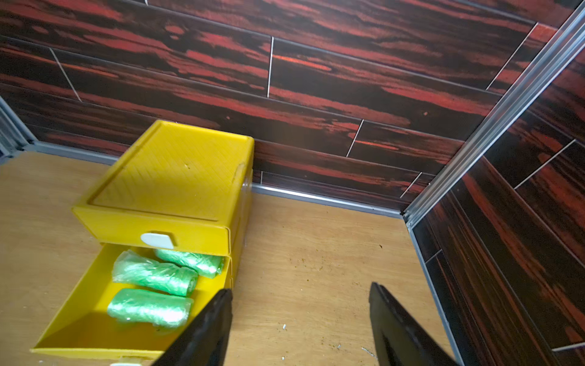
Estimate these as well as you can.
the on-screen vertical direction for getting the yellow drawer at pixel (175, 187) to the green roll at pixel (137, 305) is down
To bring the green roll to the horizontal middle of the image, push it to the right.
